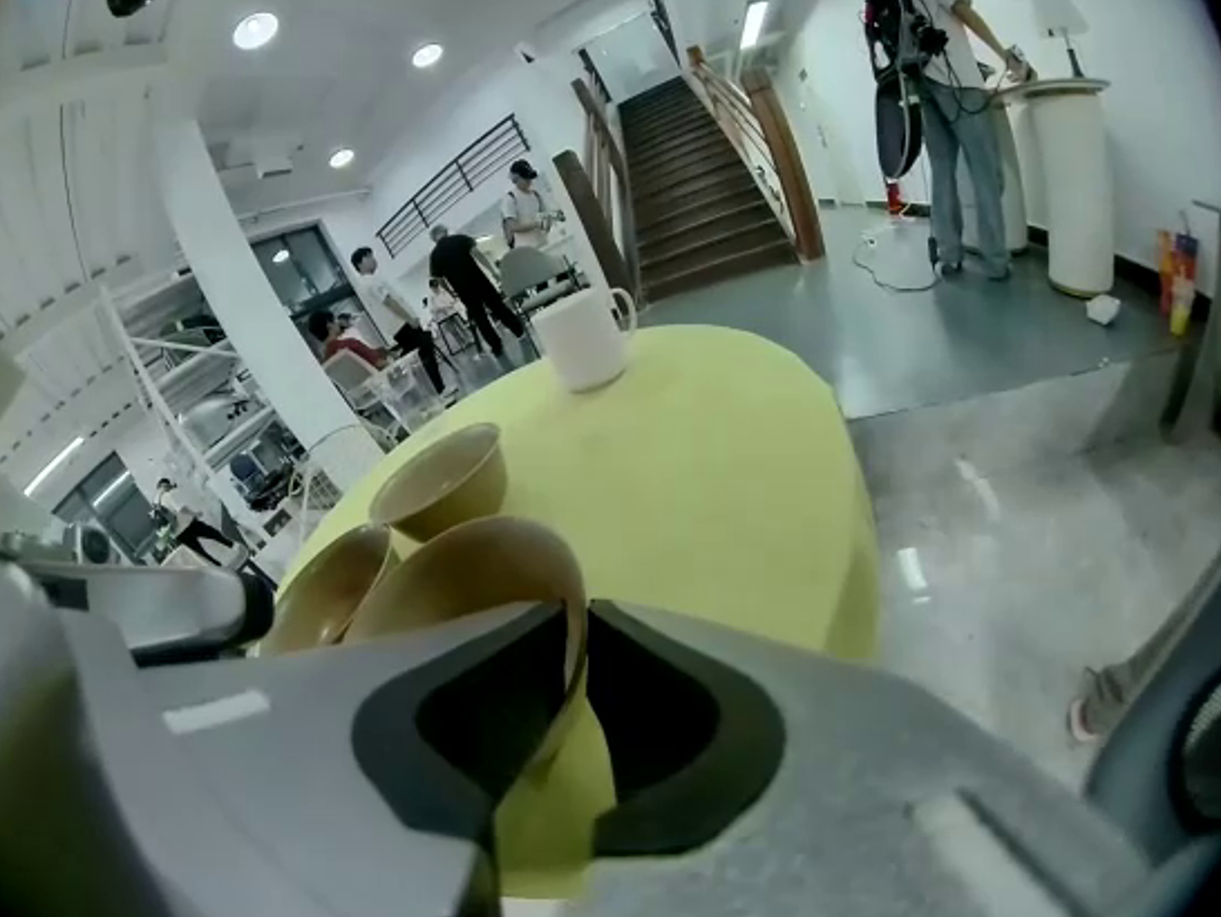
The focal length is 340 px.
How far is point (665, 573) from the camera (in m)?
0.145
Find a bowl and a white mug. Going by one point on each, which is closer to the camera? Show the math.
Bowl: pixel (448, 499), depth ≈ 19.9 cm
White mug: pixel (582, 341), depth ≈ 33.0 cm
Compare the depths: 19.9 < 33.0
Closer to the camera: bowl
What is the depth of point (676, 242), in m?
2.464
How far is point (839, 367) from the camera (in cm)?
93.0
